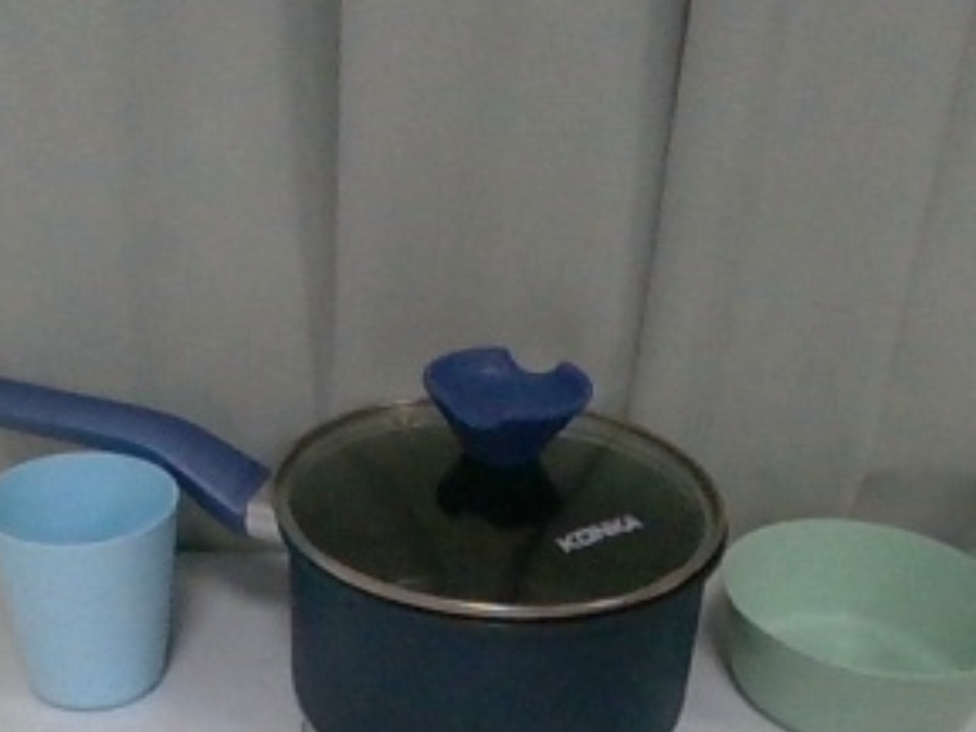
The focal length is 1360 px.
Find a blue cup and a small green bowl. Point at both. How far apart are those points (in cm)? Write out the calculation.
Blue cup: pixel (93, 503), depth ≈ 56.2 cm
Small green bowl: pixel (869, 638), depth ≈ 59.3 cm
Offset in the image plane ≈ 34.0 cm
Depth offset = 59.3 - 56.2 = 3.1 cm
Straight-line distance = √(offset in the image plane² + depth offset²) = √(34.0² + 3.1²) = 34.1 cm
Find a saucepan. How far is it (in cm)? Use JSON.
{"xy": [469, 689], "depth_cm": 46.8}
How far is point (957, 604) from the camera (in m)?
0.573
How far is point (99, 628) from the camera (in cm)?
52.4
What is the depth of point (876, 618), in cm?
59.7
